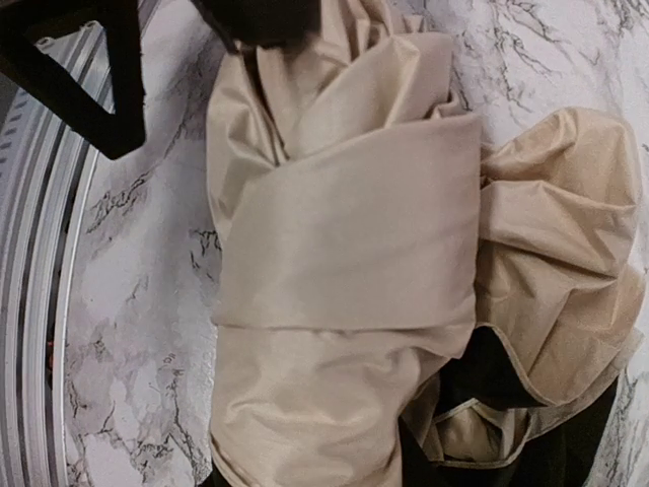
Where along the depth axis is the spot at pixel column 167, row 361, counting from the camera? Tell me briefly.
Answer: Roughly 0.125 m.
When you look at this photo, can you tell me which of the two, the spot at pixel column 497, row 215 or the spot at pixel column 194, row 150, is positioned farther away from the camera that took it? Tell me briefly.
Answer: The spot at pixel column 194, row 150, by depth.
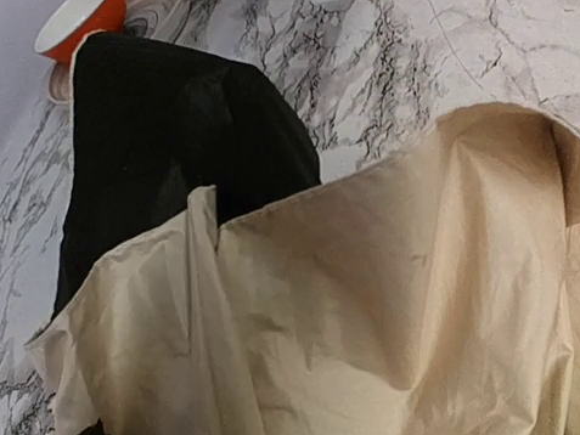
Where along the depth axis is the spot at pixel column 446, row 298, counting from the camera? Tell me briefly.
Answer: Roughly 0.087 m.
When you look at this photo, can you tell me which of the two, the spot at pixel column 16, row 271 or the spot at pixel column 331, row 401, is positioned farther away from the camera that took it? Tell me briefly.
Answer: The spot at pixel column 16, row 271, by depth.
